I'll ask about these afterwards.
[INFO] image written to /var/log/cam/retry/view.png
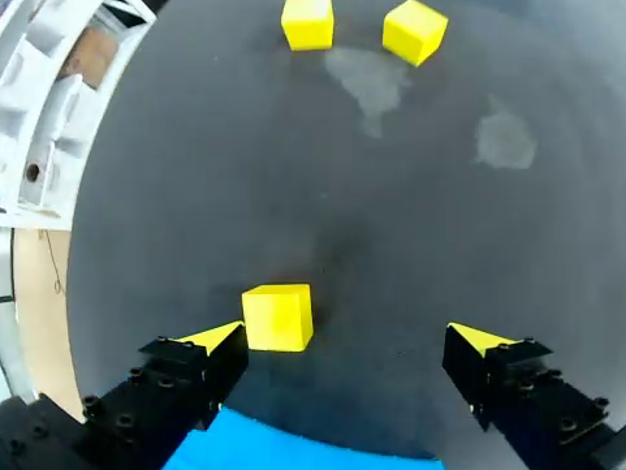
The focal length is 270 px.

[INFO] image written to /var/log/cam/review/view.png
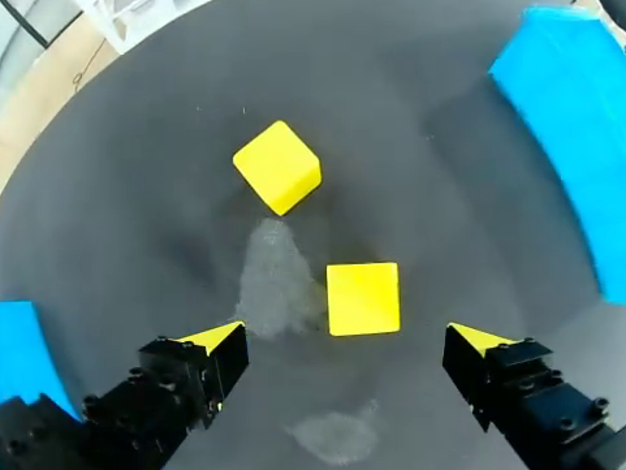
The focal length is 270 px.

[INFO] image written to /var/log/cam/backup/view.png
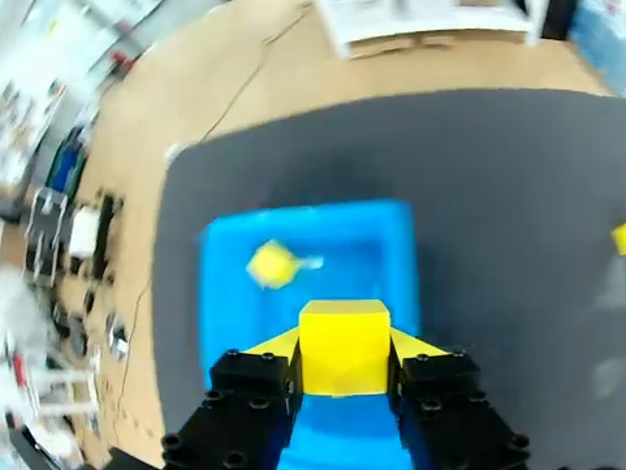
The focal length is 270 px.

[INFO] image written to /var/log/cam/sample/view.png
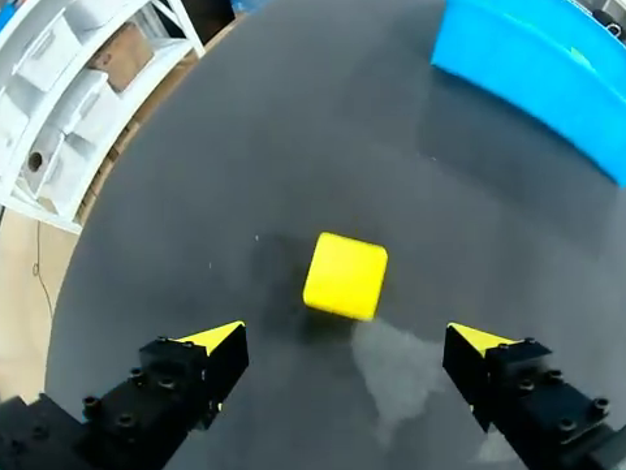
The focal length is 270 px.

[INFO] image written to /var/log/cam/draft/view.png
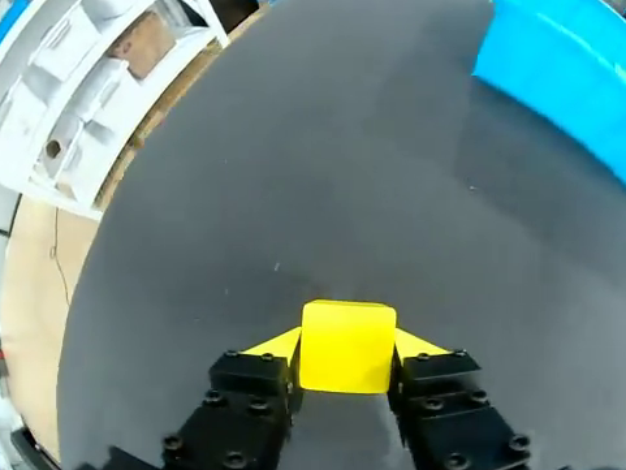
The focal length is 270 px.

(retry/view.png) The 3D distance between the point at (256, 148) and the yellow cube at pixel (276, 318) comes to 0.10 m.
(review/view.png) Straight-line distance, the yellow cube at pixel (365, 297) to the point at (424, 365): 0.07 m.
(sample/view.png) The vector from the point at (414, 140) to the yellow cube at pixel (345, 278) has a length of 0.10 m.
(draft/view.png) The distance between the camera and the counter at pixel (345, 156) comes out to 0.15 m.
